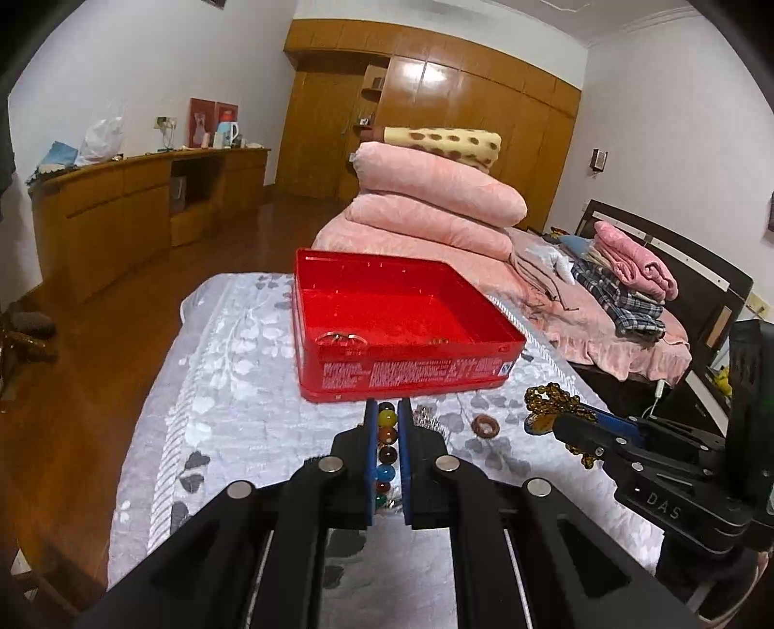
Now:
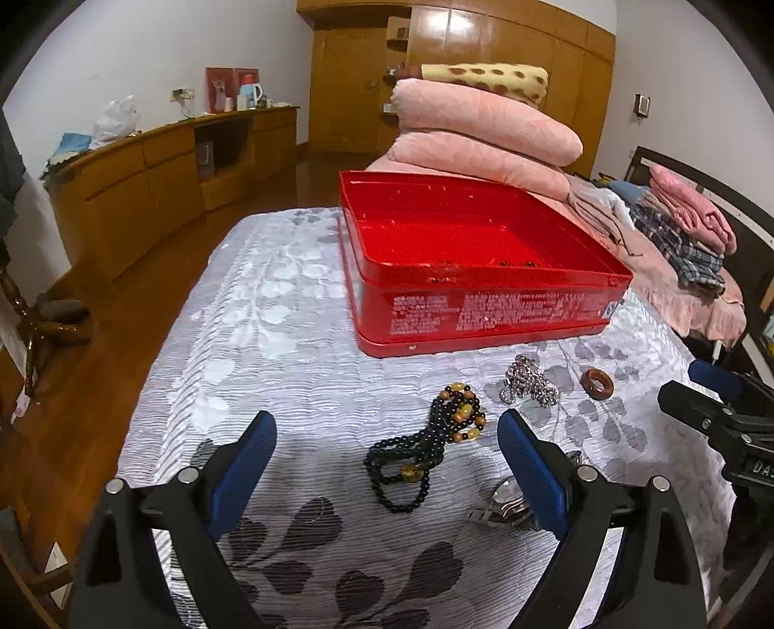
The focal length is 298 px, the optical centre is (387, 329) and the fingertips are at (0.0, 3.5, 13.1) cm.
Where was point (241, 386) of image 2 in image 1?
[218, 416]
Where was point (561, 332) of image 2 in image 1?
[460, 387]
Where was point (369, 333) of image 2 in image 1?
[308, 385]
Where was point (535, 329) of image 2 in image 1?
[435, 385]
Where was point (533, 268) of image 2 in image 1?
[425, 345]
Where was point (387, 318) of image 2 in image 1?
[320, 377]
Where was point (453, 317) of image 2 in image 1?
[366, 377]
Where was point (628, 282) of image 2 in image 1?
[528, 344]
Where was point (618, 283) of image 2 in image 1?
[510, 349]
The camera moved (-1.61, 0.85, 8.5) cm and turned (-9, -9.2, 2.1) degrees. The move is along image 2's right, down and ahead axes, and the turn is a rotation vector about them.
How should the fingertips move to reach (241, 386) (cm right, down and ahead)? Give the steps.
Same point in image 1: (218, 416)
Lens distortion: too large to triangulate
Depth ~ 16.2 cm
Right of the camera ~ -8.8 cm
Down from the camera ~ 3.4 cm
From the fingertips = (right, down, depth) - fingertips = (-8.8, 3.4, 16.2) - (0.0, 3.5, 13.1) = (-8.8, -0.1, 3.1) cm
Between the fingers? no
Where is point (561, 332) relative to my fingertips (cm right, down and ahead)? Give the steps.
Same point in image 1: (460, 387)
Lens distortion: too large to triangulate
Depth ~ 21.8 cm
Right of the camera ~ 14.5 cm
Down from the camera ~ 0.2 cm
From the fingertips = (right, down, depth) - fingertips = (14.5, 0.2, 21.8) - (0.0, 3.5, 13.1) = (14.5, -3.3, 8.7) cm
Between the fingers? no
